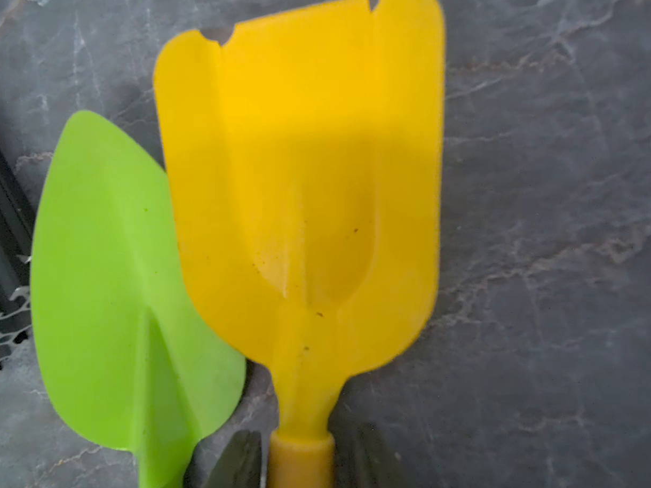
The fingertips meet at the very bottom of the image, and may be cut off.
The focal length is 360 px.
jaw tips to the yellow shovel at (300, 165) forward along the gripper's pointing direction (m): 0.03
